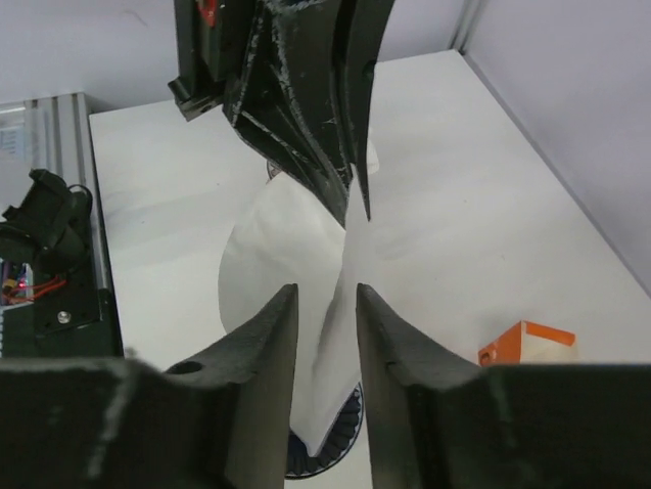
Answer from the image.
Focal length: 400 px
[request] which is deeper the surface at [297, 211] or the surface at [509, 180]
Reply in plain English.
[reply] Of the two, the surface at [297, 211] and the surface at [509, 180], the farther is the surface at [509, 180].
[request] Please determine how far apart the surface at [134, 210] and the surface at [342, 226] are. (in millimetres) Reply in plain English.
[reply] Taking depth into account, the surface at [134, 210] and the surface at [342, 226] are 468 mm apart.
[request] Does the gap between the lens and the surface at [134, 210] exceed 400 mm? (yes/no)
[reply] yes
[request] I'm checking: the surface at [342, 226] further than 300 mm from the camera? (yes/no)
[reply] no
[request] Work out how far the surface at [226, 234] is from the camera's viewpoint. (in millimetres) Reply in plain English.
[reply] The distance from the camera to the surface at [226, 234] comes out to 561 mm.
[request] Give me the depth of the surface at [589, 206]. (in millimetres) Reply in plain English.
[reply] The estimated depth of the surface at [589, 206] from the camera is 644 mm.
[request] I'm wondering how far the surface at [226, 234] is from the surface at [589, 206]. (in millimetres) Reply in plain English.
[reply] The distance from the surface at [589, 206] to the surface at [226, 234] is 578 mm.
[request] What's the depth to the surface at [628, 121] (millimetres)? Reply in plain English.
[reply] Looking through the camera, the surface at [628, 121] is about 550 mm away.
